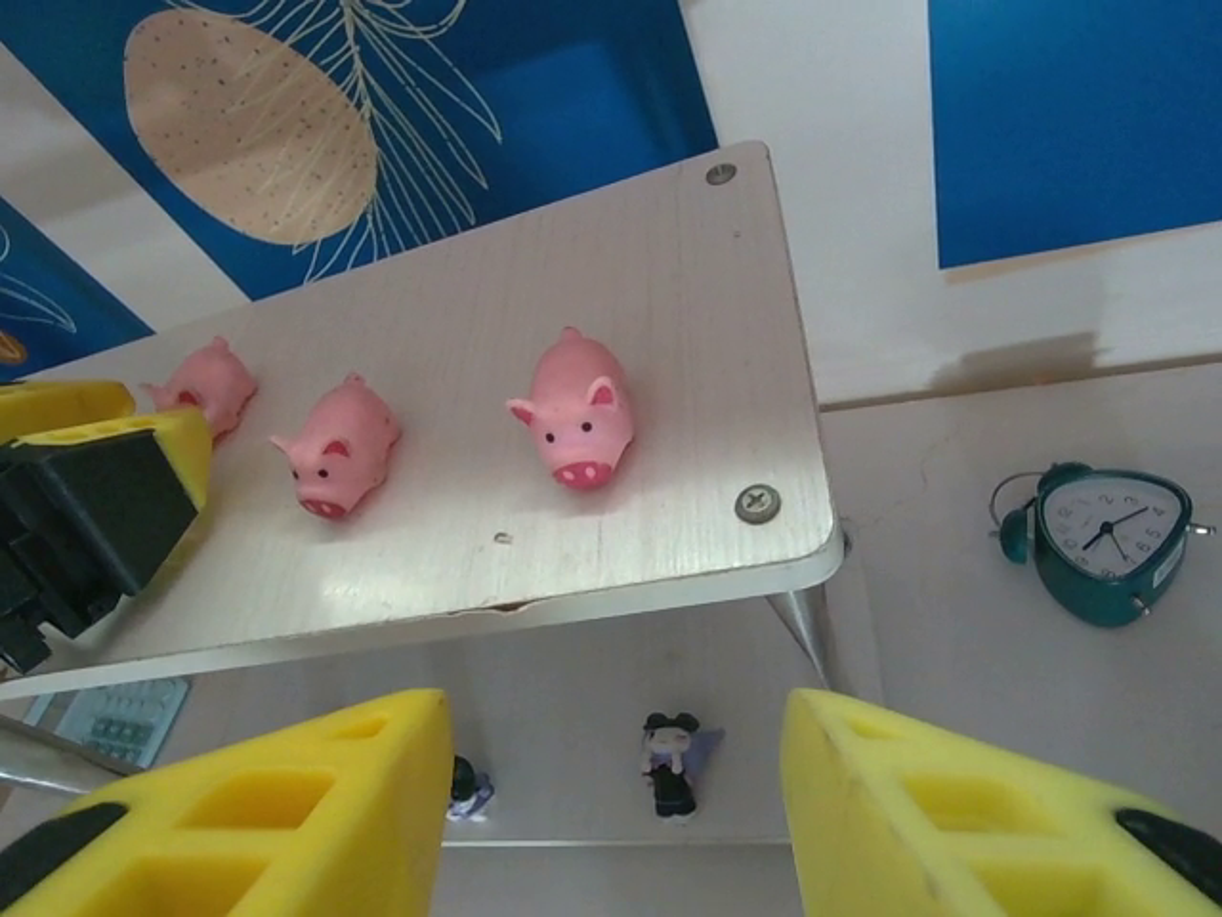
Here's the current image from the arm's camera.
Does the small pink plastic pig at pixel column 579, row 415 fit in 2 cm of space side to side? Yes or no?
no
